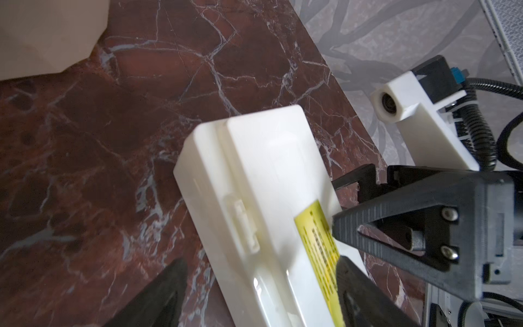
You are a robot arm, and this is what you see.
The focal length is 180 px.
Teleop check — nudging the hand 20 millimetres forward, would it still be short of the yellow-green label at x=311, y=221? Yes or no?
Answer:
yes
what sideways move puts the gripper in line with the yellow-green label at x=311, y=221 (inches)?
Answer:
right 1.4 inches
